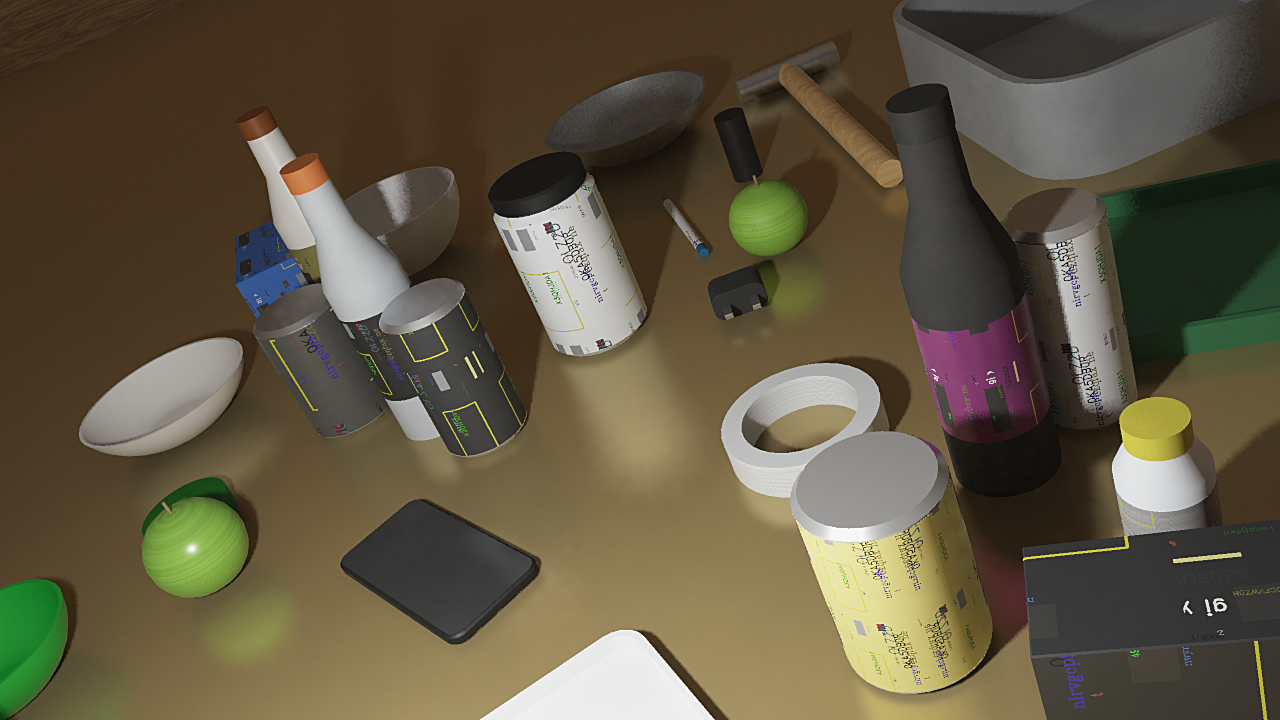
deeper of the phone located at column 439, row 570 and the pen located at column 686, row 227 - The pen.
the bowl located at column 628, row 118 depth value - 1330 millimetres.
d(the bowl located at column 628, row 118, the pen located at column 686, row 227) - 312 millimetres.
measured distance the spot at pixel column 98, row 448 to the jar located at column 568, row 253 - 466 millimetres.
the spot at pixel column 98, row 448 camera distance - 1041 millimetres.
